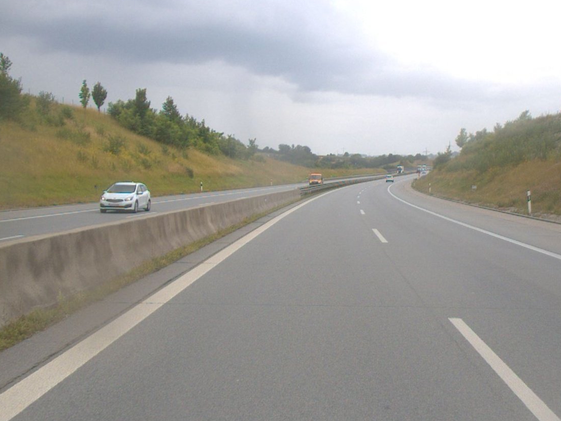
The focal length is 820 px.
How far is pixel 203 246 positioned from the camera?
62.0 ft

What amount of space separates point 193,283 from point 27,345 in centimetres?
466

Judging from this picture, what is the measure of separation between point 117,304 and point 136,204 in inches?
1312

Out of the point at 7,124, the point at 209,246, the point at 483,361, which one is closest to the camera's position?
the point at 483,361

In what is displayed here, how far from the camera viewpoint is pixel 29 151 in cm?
6645

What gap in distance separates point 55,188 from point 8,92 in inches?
940

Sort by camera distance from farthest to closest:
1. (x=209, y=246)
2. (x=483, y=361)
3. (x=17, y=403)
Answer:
(x=209, y=246) → (x=483, y=361) → (x=17, y=403)

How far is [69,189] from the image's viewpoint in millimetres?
60375

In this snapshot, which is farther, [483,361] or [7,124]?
[7,124]

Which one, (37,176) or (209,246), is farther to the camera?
(37,176)

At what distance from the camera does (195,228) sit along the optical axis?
2060 centimetres

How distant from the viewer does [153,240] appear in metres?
15.8

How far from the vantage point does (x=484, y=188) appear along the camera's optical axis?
65775 millimetres

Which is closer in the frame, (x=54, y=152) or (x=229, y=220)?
(x=229, y=220)

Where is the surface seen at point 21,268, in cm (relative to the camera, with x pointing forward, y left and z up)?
(926, 282, -60)

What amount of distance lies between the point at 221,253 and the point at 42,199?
37.4 meters

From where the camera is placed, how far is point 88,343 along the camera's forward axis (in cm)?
790

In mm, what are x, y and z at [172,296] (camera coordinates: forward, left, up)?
(10990, 1411, -1078)

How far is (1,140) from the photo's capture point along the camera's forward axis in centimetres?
6444

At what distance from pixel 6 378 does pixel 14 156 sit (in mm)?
57658

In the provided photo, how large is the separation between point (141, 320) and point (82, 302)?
47.9 inches

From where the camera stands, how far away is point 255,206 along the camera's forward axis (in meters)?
35.3

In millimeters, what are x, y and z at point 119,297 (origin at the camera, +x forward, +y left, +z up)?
(10956, 2097, -1073)
